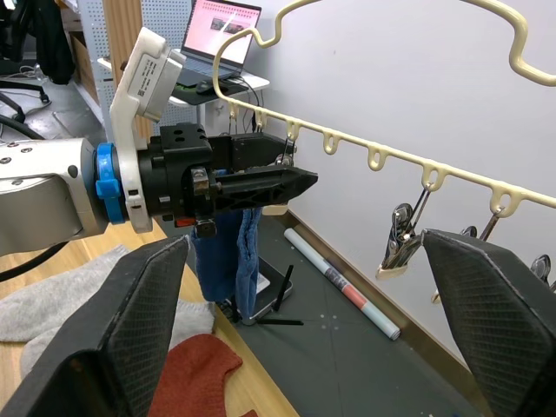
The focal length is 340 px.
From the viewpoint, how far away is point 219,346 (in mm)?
343

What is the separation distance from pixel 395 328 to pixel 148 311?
48.67 inches

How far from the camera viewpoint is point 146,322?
7.2 cm

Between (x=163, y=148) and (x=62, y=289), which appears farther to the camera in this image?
(x=62, y=289)

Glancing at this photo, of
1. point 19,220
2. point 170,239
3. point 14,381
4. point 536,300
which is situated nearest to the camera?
point 536,300

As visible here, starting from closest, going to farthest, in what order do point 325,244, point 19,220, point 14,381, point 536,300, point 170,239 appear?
point 536,300
point 170,239
point 19,220
point 14,381
point 325,244

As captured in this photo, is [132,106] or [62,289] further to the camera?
[62,289]

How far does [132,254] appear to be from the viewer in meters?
0.083

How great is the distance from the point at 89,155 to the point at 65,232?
4.6 cm

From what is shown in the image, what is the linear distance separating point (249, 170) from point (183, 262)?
0.377ft

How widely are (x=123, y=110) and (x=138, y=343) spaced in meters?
0.144

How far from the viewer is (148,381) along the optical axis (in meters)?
0.073

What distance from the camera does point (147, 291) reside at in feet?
0.239

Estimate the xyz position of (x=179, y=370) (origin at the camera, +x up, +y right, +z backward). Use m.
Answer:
(-0.154, -0.093, -0.317)

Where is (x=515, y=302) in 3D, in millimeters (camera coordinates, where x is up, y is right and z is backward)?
(-19, 46, -65)

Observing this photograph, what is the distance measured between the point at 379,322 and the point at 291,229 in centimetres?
49.6

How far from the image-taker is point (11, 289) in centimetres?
38.1

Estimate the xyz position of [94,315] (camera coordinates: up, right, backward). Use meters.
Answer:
(-0.020, -0.034, -0.063)

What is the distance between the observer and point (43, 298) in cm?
36.3

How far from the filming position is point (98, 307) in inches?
2.54

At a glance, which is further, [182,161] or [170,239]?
[182,161]

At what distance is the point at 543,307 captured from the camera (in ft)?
0.200

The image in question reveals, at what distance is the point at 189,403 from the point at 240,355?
68mm
